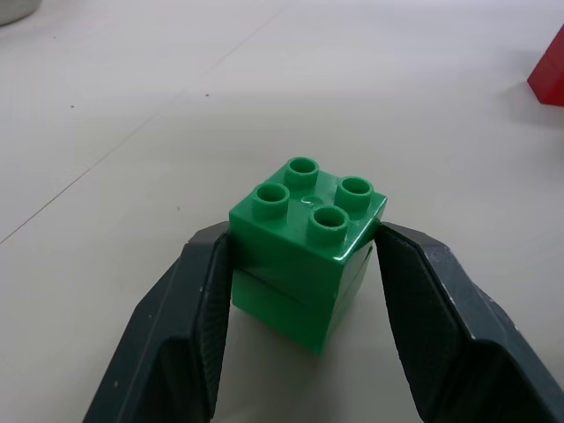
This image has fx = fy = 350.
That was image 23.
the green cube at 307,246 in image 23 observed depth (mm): 80
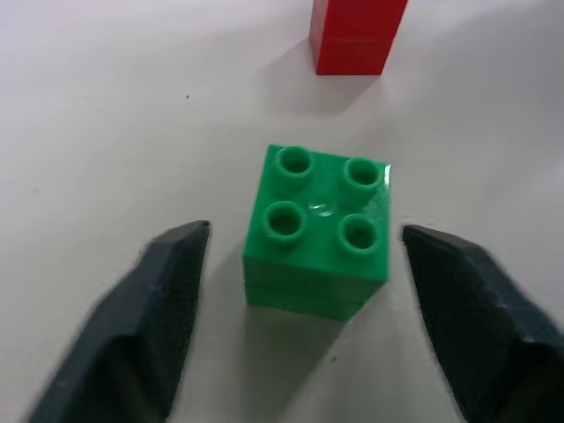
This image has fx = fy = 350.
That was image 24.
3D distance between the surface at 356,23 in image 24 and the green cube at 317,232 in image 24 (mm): 109
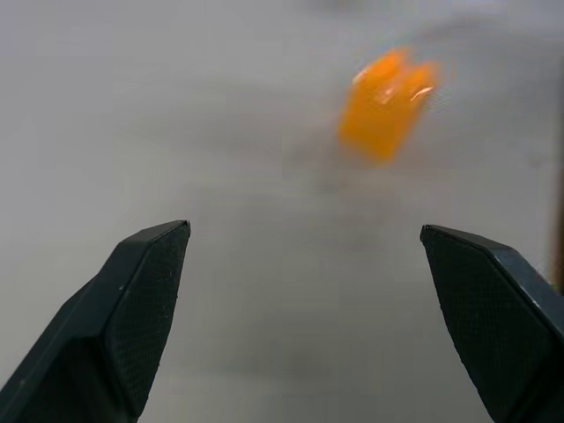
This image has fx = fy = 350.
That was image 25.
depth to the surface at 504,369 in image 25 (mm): 65
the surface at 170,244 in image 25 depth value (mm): 84
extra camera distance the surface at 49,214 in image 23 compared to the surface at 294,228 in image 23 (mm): 55
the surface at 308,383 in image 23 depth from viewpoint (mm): 91
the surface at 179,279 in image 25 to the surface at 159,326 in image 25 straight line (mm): 21
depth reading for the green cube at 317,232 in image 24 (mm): 85
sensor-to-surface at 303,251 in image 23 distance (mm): 80
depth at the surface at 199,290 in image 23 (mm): 65
